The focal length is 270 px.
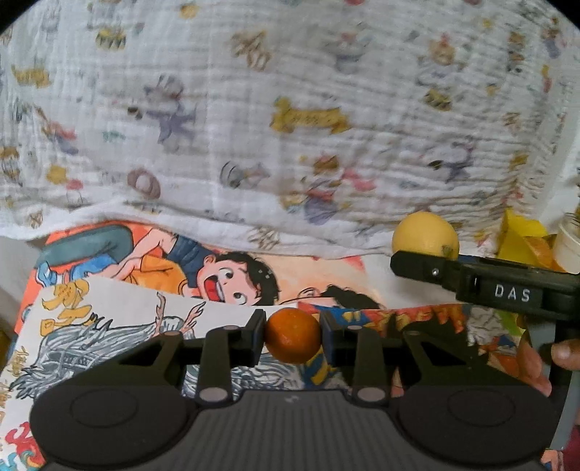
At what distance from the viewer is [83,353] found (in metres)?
0.152

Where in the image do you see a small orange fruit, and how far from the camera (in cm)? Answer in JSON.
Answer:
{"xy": [292, 335], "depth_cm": 13.1}

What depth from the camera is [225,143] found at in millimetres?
219

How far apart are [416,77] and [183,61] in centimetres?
21.0

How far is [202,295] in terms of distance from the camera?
233 mm

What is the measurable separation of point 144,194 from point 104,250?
71 mm

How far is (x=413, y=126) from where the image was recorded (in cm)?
22.9

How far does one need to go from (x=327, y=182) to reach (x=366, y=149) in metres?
0.052

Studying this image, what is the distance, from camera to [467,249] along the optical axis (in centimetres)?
36.9

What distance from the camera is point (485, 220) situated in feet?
1.104

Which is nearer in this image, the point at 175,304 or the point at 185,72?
the point at 185,72

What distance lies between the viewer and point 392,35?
16.9 centimetres

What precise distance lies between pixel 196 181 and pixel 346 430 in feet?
0.801

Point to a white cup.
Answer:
[567, 246]

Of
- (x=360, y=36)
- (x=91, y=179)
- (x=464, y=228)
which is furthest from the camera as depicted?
(x=464, y=228)

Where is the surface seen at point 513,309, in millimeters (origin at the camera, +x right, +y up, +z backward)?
(113, -30, -100)

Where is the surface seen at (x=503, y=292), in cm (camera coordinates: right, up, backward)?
(10.7, -2.1, -10.5)

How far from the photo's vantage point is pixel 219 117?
0.667ft

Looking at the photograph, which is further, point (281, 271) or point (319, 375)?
point (281, 271)
